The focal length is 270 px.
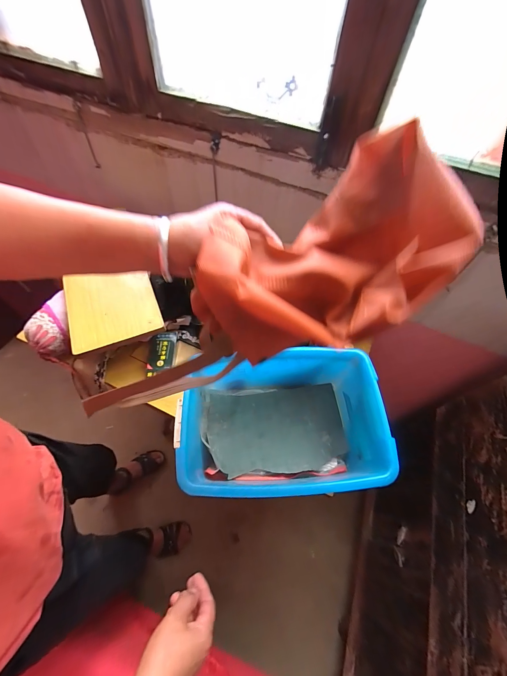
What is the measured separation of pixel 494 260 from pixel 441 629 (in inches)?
27.39

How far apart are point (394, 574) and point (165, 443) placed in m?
0.917

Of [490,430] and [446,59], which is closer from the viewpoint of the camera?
[446,59]

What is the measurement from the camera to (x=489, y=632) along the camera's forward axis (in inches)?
16.78

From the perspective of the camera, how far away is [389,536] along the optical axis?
2.787 ft

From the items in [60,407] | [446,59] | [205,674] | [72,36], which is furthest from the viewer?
[60,407]

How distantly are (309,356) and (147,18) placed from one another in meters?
0.614

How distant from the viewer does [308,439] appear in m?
0.540

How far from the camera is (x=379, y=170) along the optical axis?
0.270 meters

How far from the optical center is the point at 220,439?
1.679ft

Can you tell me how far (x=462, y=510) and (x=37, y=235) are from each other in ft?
2.777

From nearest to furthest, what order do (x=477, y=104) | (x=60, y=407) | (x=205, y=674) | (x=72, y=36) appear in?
(x=477, y=104)
(x=72, y=36)
(x=205, y=674)
(x=60, y=407)

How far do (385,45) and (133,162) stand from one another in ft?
1.887

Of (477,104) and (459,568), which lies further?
(459,568)

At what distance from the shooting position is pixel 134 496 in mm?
1102

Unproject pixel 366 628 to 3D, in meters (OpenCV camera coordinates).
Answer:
(0.320, 0.822, 0.767)

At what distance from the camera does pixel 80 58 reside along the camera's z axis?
1.717 feet

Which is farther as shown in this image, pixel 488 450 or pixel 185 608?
pixel 488 450

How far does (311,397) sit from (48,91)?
0.910 m

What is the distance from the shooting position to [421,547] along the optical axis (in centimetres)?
69.3

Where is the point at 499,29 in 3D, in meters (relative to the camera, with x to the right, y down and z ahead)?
(0.340, -0.426, 0.375)

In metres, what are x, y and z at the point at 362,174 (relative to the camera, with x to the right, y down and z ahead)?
(0.111, -0.167, 0.277)

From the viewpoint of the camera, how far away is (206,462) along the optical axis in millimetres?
486
